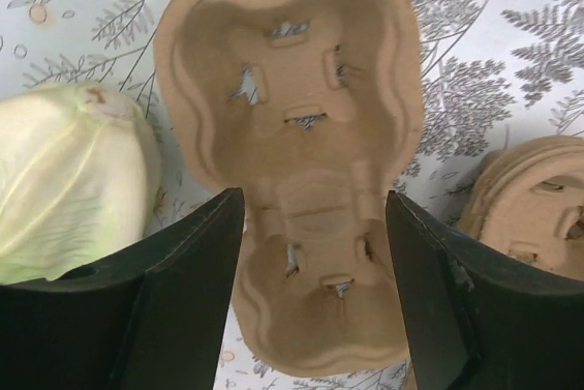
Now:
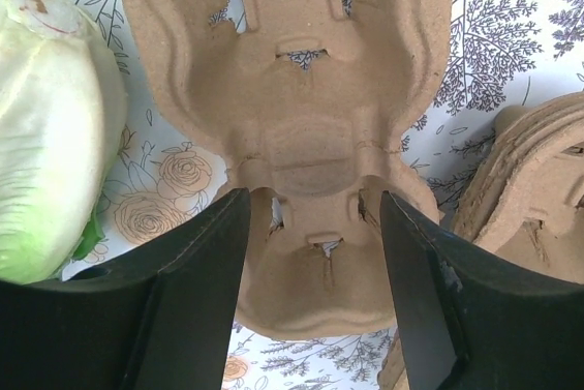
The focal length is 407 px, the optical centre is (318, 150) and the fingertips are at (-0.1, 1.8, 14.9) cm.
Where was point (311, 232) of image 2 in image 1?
[324, 274]
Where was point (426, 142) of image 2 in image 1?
[421, 187]
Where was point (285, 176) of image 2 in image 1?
[296, 223]
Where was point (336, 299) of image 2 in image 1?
[350, 336]
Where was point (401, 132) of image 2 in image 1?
[393, 180]
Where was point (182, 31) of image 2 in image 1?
[207, 109]
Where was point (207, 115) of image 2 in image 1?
[228, 174]
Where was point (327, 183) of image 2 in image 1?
[333, 228]
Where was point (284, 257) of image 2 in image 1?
[301, 298]
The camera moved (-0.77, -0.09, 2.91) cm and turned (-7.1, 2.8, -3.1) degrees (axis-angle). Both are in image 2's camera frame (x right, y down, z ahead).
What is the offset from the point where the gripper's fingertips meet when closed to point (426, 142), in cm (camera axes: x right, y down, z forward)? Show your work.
In image 1: (421, 187)
Lens distortion: small
Corrected for the turn = (421, 187) rotated by (7.1, -2.8, 3.1) degrees = (399, 141)
Shift in x = 399 − 426 = -27 px
Pixels from centre = 399 − 318 = 81 px
Depth = (focal length × move right − pixels from centre × move ahead) ÷ shift = (407 × (-0.77) − 81 × 2.91) ÷ (-27) = (-313.39 − 235.71) ÷ (-27) = -549.1 ÷ (-27) = 20.3 cm
Right of the camera = (x − centre x) × depth ÷ focal length = (426 − 318) × 20.3 ÷ 407 = 5.4 cm
Down from the camera = (y − centre y) × depth ÷ focal length = (142 − 150) × 20.3 ÷ 407 = -0.4 cm
Offset = (right, down, depth) − fingertips = (5.4, -0.4, 20.3) − (-0.1, 1.8, 14.9) = (5.5, -2.2, 5.4) cm
Between the fingers? no
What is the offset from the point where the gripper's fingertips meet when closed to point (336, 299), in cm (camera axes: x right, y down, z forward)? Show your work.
In image 1: (350, 336)
Lens distortion: small
Corrected for the turn = (350, 336) rotated by (7.1, -2.8, 3.1) degrees = (321, 279)
Shift in y = 279 − 299 = -20 px
Pixels from centre = 279 − 150 = 129 px
Depth = (focal length × move down − pixels from centre × move ahead) ÷ shift = (407 × (-0.09) − 129 × 2.91) ÷ (-20) = (-36.63 − 375.39) ÷ (-20) = -412.02 ÷ (-20) = 20.6 cm
Right of the camera = (x − centre x) × depth ÷ focal length = (336 − 318) × 20.6 ÷ 407 = 0.9 cm
Down from the camera = (y − centre y) × depth ÷ focal length = (299 − 150) × 20.6 ÷ 407 = 7.5 cm
Offset = (right, down, depth) − fingertips = (0.9, 7.5, 20.6) − (-0.1, 1.8, 14.9) = (1.0, 5.7, 5.7) cm
Between the fingers? no
